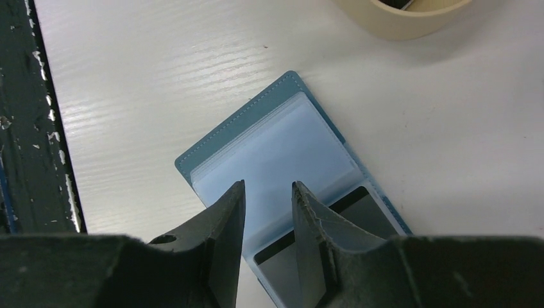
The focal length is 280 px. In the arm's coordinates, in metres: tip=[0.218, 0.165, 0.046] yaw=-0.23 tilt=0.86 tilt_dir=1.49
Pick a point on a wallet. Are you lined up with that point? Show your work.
Wallet: at (276, 145)
Spot straight below the gripper: (275, 179)
Gap right in the picture ≈ 0.000 m
Gap up in the picture ≈ 0.021 m
Picture right, in the arm's axes = (cos(yaw), sin(yaw)) = (cos(-0.23), sin(-0.23)) = (0.974, -0.228)
Picture up, in the arm's axes = (-sin(yaw), cos(yaw)) = (0.228, 0.974)
Move = gap right × picture right + gap up × picture up = 0.000 × (0.974, -0.228) + 0.021 × (0.228, 0.974) = (0.005, 0.020) m
Goal = tip + move = (0.218, 0.165) + (0.005, 0.020) = (0.223, 0.185) m
Distance to move = √(0.005² + 0.020²) = 0.021 m
Lined up (within 0.02 m)? 0.021 ≥ 0.02, so no
